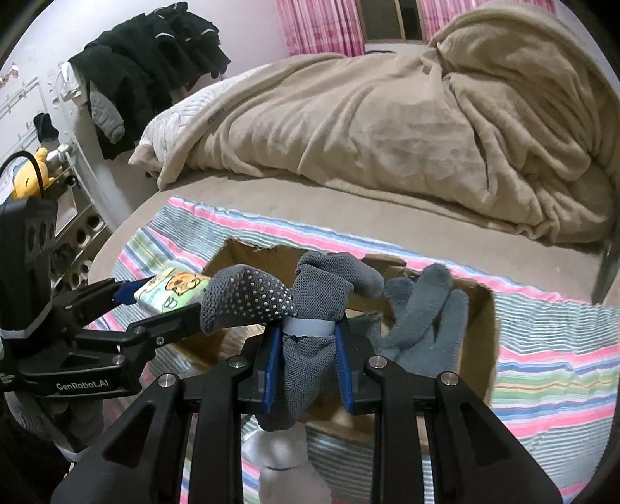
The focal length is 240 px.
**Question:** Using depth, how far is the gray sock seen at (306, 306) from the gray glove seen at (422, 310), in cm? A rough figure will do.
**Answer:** 10

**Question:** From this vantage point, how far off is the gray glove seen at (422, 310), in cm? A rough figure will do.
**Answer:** 16

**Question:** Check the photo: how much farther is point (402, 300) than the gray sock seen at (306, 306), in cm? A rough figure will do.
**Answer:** 6

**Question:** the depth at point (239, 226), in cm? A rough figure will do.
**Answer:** 35

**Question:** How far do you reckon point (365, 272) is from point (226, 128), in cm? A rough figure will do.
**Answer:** 49

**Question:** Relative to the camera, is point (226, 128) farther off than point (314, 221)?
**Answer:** Yes.

